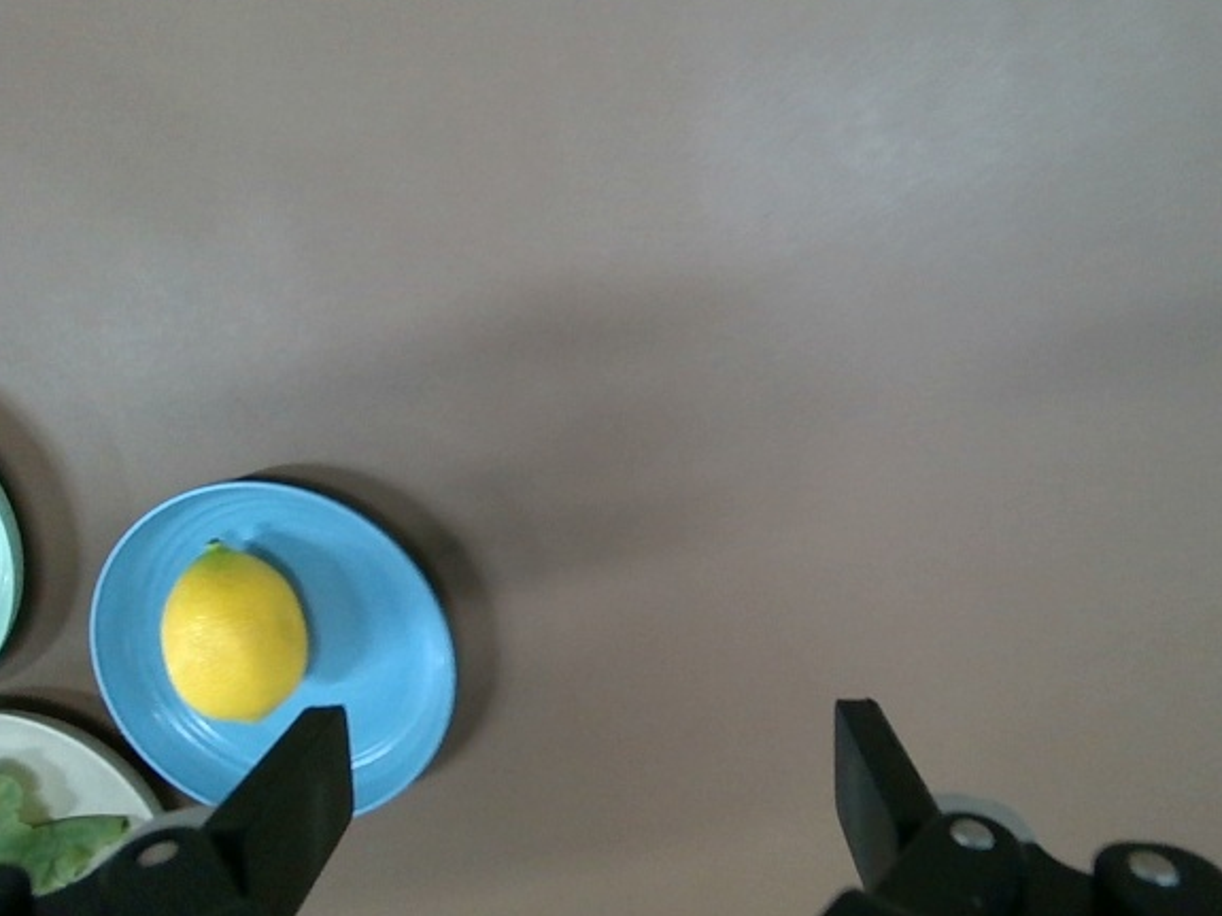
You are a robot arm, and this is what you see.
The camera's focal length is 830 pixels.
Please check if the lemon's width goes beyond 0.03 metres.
yes
